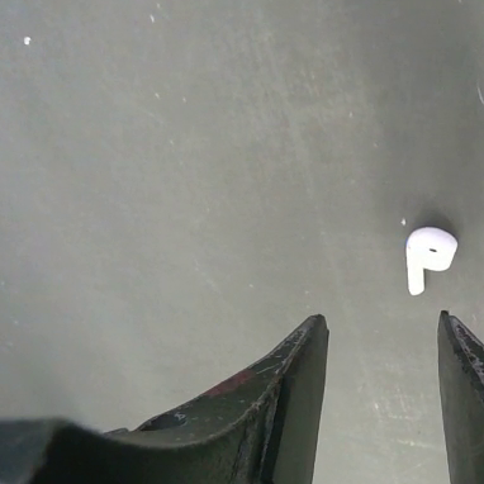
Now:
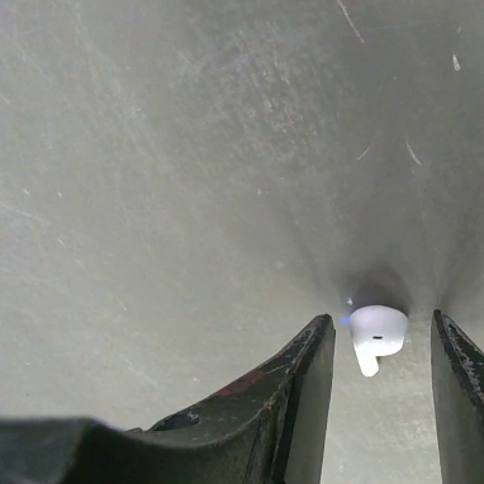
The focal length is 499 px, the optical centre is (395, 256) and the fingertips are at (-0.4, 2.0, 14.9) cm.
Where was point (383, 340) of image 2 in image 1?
[436, 254]
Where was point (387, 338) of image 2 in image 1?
[439, 253]
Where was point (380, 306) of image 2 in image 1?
[434, 229]
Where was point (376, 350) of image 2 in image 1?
[429, 263]
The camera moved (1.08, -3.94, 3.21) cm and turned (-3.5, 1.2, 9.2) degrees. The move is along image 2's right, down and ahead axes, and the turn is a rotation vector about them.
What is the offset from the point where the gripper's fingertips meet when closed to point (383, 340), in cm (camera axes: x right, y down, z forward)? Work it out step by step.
In image 1: (436, 254)
Lens distortion: small
Without the rotation = (436, 254) rotated by (3.5, -1.2, -9.2) degrees = (422, 218)
Shift in y = 218 - 340 = -122 px
Pixels from centre = 218 - 256 = -38 px
Depth = (focal length × move down - pixels from centre × move ahead) / shift = (499 × (-3.94) - (-38) × 3.21) / (-122) = (-1966.06 - (-121.98)) / (-122) = -1844.08 / (-122) = 15.1 cm
Right of the camera = (x - centre x) × depth / focal length = (383 - 395) × 15.1 / 499 = -0.4 cm
Down from the camera = (y - centre y) × depth / focal length = (340 - 256) × 15.1 / 499 = 2.5 cm
From the fingertips = (right, down, depth) - fingertips = (-0.4, 2.5, 15.1) - (-0.4, 2.0, 14.9) = (0.0, 0.5, 0.2) cm
Between the fingers? yes
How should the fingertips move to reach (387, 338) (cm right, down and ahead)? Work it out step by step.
In image 1: (439, 253)
Lens distortion: small
Without the rotation = (439, 253) rotated by (3.5, -1.2, -9.2) degrees = (425, 216)
Shift in y = 216 - 338 = -122 px
Pixels from centre = 216 - 256 = -40 px
Depth = (focal length × move down - pixels from centre × move ahead) / shift = (499 × (-3.94) - (-40) × 3.21) / (-122) = (-1966.06 - (-128.4)) / (-122) = -1837.66 / (-122) = 15.1 cm
Right of the camera = (x - centre x) × depth / focal length = (387 - 395) × 15.1 / 499 = -0.2 cm
Down from the camera = (y - centre y) × depth / focal length = (338 - 256) × 15.1 / 499 = 2.5 cm
From the fingertips = (right, down, depth) - fingertips = (-0.2, 2.5, 15.1) - (-0.4, 2.0, 14.9) = (0.2, 0.5, 0.2) cm
Between the fingers? yes
